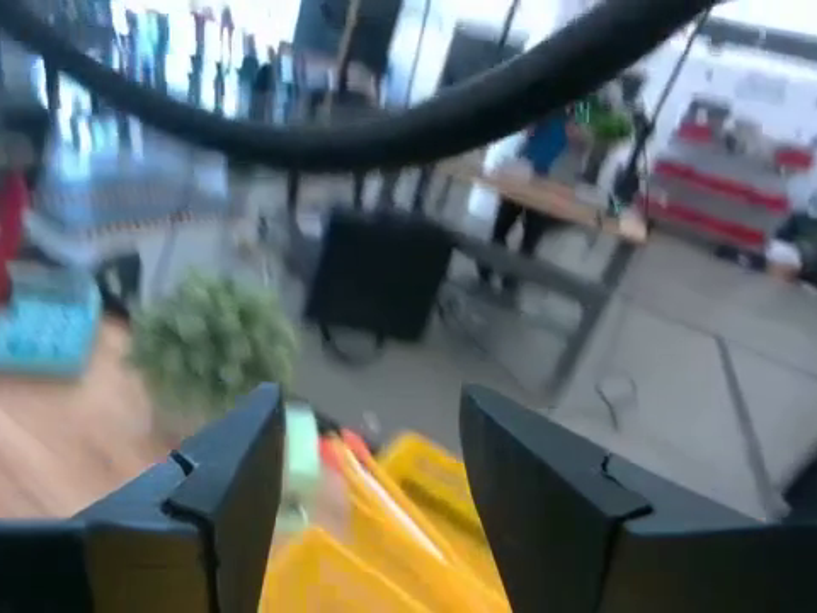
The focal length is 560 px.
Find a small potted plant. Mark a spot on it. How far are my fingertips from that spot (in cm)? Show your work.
Where the fingertips would meet: pixel (382, 405), depth ≈ 10.9 cm
Small potted plant: pixel (215, 346), depth ≈ 43.9 cm
Forward = object depth - fingertip depth = 43.9 - 10.9 = 33.0 cm
Right of the fingertips ≈ -10.0 cm
Down from the fingertips ≈ 1.0 cm
Total distance = √(forward² + right² + down²) = √(33.0² + (-10.0)² + 1.0²) = 34.5 cm
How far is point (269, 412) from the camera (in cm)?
9.0
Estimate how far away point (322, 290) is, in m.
2.44
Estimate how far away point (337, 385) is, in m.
2.16
